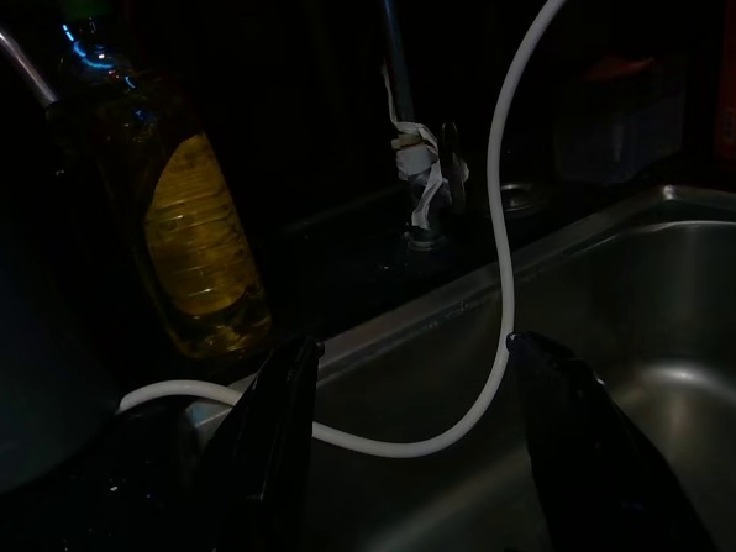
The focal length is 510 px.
Query: Depth of the spot at [666, 429] from the viewer (m)? Just the number.
Result: 0.484
Query: Distance from camera: which is greater, the spot at [608, 127] or the spot at [494, 198]?
Result: spot at [608, 127]
Query: depth check: the spot at [9, 269] beyond the spot at [179, 169]?
Result: no
Query: distance camera the spot at [377, 499]
Give it in m. Just the number.
Result: 0.413
Query: Determine the distance from the spot at [179, 169] to the spot at [613, 405]. Give it in m. Just the number.
Result: 0.322
Query: Depth of the spot at [613, 405] from the viewer (m)? Just the number.
Result: 0.079
